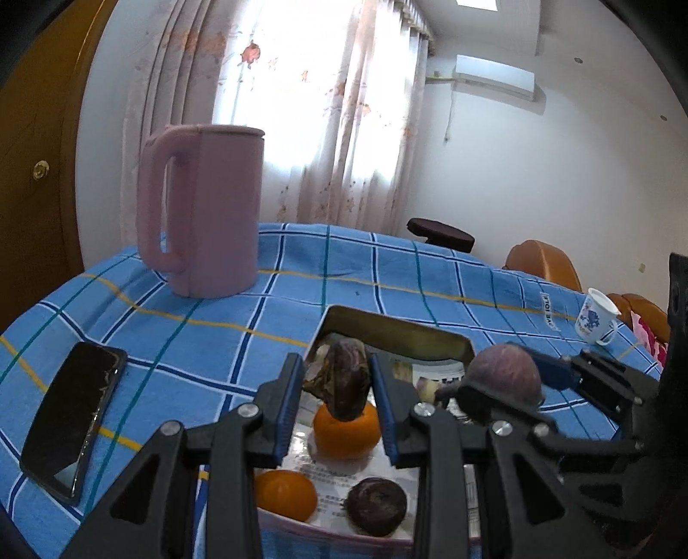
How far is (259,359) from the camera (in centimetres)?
22.7

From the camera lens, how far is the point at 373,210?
6.911 ft

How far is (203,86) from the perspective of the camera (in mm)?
597

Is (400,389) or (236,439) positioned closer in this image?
(236,439)

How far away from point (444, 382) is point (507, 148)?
263.2cm

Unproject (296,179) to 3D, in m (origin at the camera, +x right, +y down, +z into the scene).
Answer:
(-0.198, -0.568, 1.211)

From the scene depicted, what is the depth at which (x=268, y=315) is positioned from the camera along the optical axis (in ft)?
0.964

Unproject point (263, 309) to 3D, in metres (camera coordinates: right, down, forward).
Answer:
(-0.086, 0.018, 0.303)

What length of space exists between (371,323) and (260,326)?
0.118 metres

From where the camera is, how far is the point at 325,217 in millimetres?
1426

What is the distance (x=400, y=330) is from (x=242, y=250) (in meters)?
0.217

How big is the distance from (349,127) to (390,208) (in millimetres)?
1012

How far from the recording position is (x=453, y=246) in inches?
77.45

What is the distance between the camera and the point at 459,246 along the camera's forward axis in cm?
195.6

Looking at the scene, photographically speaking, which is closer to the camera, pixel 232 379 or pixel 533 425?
pixel 533 425

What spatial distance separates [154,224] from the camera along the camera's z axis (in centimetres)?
21.3

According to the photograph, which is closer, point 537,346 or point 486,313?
point 537,346

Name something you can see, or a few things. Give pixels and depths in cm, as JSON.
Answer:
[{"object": "tray", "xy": [396, 329], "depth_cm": 25.5}, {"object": "shrivelled fruit", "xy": [342, 379], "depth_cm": 10.8}]
